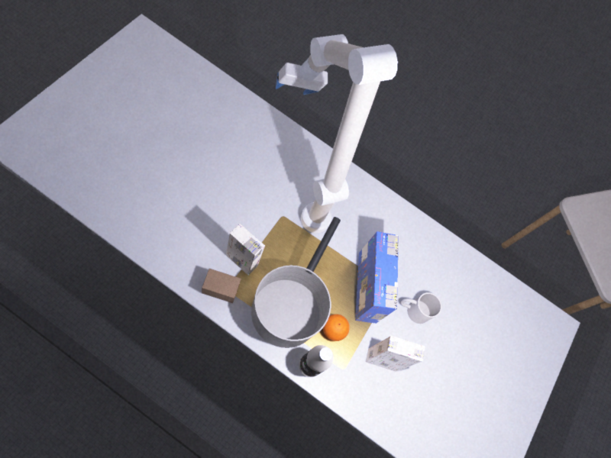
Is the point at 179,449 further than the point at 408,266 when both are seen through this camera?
Yes

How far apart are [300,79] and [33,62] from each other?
158.9cm

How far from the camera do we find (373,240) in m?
1.435

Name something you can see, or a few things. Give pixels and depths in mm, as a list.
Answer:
- box (244, 249): 1345 mm
- pot (293, 301): 1470 mm

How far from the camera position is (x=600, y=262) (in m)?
1.998

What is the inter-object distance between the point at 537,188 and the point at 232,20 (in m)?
1.775

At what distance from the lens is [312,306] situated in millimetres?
1475

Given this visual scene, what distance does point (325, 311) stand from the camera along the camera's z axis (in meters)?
1.403

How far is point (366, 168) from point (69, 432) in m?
1.645

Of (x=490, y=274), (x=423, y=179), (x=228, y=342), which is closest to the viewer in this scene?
(x=490, y=274)

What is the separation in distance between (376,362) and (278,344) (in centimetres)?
26.9

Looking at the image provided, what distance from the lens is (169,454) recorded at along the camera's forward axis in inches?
73.52

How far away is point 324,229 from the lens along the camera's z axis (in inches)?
61.29

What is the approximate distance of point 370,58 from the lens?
1001mm

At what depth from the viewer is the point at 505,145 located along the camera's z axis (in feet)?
8.965

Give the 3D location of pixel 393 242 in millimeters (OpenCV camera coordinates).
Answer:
(238, 36, 1418)

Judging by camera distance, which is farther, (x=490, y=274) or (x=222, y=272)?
(x=490, y=274)

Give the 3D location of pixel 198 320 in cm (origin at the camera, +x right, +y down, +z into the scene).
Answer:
(-42.3, 36.0, 207.0)
